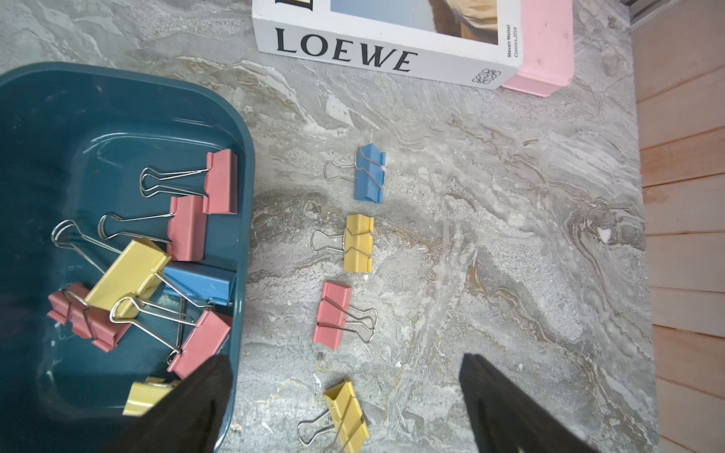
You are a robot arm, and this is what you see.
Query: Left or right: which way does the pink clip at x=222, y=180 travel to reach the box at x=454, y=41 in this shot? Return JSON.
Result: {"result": "right"}
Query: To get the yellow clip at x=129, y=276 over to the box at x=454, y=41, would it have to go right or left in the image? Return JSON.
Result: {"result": "right"}
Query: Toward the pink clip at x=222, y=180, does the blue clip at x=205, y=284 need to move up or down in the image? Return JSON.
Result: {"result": "up"}
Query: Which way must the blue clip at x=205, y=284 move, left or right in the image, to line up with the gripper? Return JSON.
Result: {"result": "right"}
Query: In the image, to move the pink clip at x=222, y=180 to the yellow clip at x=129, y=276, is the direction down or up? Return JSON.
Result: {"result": "down"}
